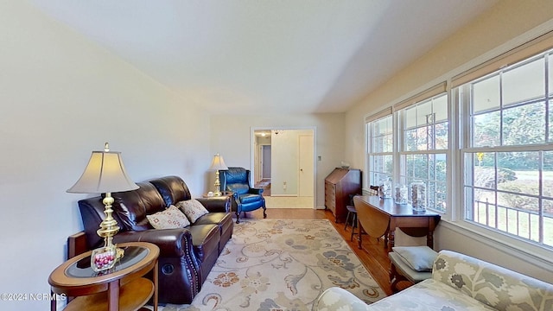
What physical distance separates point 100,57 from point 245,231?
297cm

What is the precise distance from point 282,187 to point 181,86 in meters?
4.80

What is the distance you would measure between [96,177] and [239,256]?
1896 mm

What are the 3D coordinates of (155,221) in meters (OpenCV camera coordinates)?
(-1.21, 0.67, 2.24)

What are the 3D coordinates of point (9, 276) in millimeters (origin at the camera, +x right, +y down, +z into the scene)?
(-1728, 779, 1438)

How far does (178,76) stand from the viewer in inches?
116

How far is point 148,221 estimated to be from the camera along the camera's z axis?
7.39ft

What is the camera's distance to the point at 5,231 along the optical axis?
1.42 metres

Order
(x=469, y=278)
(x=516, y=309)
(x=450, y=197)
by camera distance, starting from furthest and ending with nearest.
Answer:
(x=450, y=197)
(x=469, y=278)
(x=516, y=309)

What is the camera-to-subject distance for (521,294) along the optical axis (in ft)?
3.64

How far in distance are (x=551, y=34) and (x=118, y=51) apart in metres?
3.36

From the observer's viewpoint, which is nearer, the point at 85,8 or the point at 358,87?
the point at 85,8

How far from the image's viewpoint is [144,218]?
88.9 inches

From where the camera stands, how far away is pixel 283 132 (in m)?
7.38

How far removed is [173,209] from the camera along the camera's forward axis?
2578mm

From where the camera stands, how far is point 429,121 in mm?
2479

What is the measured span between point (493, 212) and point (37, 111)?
11.5 ft

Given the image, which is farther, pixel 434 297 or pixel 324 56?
pixel 324 56

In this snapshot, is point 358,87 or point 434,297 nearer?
point 434,297

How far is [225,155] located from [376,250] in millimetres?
3842

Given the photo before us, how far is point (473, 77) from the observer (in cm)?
178

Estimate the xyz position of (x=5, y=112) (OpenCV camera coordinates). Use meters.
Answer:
(-1.76, -0.28, 1.44)

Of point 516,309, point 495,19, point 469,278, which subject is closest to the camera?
point 516,309
